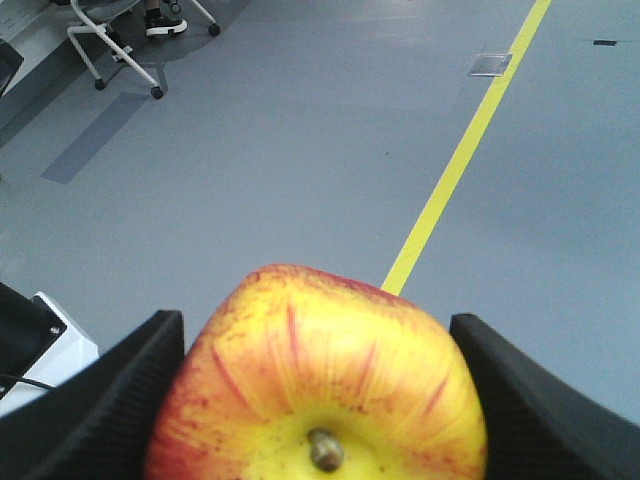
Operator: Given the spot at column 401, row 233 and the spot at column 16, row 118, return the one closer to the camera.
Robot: the spot at column 401, row 233
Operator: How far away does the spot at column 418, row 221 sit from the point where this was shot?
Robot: 1.45 meters
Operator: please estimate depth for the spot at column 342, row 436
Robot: 0.09 meters
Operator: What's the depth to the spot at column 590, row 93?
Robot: 1.51 meters
